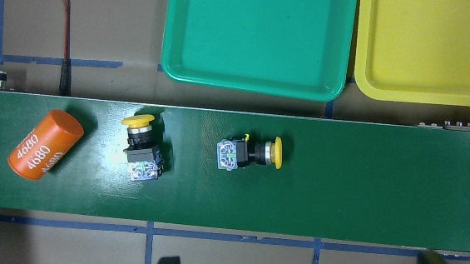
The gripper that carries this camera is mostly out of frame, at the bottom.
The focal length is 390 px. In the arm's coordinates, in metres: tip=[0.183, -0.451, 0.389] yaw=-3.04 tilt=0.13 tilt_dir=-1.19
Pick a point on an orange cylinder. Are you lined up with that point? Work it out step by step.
Orange cylinder: at (58, 132)
Spot straight below the gripper: (288, 173)
Error right in the picture ≈ -0.275 m
Error up in the picture ≈ 0.057 m
Picture right, in the arm's axes = (cos(yaw), sin(yaw)) = (cos(-3.04), sin(-3.04)) = (-0.995, -0.101)
Picture up, in the arm's axes = (-sin(yaw), cos(yaw)) = (0.101, -0.995)
Move = error right * picture right + error up * picture up = -0.275 * (-0.995, -0.101) + 0.057 * (0.101, -0.995) = (0.279, -0.029) m
Target = tip + move = (0.183, -0.451) + (0.279, -0.029) = (0.462, -0.480) m
Length of the move = sqrt(0.279^2 + (-0.029)^2) = 0.281 m
Lined up (within 0.02 m)? 0.281 >= 0.02, so no
